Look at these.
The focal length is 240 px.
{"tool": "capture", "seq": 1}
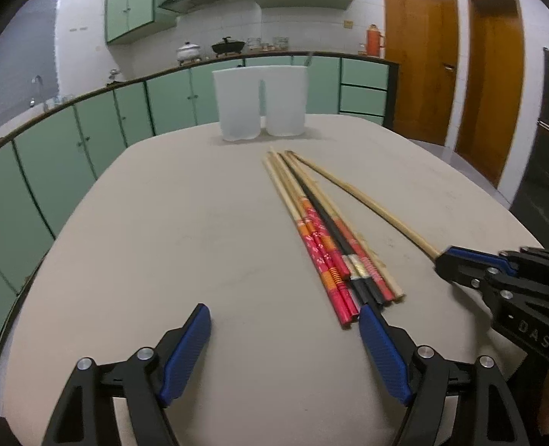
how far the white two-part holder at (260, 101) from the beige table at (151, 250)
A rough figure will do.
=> Roughly 28 centimeters.
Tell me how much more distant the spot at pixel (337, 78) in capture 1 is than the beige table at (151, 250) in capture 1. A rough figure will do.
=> Roughly 133 centimeters.
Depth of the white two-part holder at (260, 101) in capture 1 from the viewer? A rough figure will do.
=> Roughly 34 centimeters.
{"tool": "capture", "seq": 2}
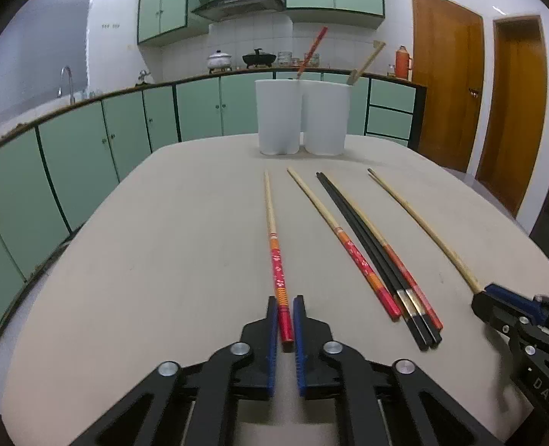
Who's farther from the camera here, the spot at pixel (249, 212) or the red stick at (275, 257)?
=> The spot at pixel (249, 212).
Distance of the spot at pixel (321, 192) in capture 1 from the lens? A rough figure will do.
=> Roughly 21 centimeters.
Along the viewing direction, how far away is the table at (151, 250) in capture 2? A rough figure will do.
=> Roughly 17 centimeters.
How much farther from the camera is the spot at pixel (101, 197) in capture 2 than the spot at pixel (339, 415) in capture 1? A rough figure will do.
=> 114 centimeters.
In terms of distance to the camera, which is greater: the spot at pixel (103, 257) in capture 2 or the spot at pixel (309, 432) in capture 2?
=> The spot at pixel (103, 257) in capture 2.
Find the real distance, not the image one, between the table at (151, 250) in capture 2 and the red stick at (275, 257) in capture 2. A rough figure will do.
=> Roughly 10 centimeters.
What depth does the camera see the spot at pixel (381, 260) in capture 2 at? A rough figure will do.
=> Roughly 15 centimeters.
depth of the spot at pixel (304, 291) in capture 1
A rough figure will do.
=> Roughly 13 centimeters.
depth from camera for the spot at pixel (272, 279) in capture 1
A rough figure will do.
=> Roughly 14 centimeters.
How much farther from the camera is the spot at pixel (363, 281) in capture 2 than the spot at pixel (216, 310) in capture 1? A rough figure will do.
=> 2 centimeters.
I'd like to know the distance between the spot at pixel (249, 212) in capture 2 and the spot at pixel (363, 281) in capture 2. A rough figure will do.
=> Roughly 12 centimeters.
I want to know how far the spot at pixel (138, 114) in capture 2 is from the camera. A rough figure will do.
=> Roughly 141 centimeters.
